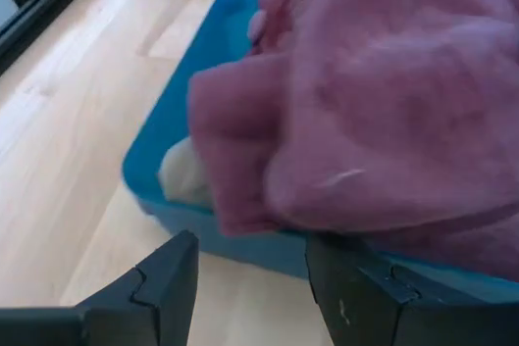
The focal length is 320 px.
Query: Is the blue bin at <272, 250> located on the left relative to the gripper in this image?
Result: No.
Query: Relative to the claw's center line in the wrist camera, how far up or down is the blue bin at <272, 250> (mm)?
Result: Down 21 mm.
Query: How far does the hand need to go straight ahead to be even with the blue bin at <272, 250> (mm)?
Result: 24 mm.
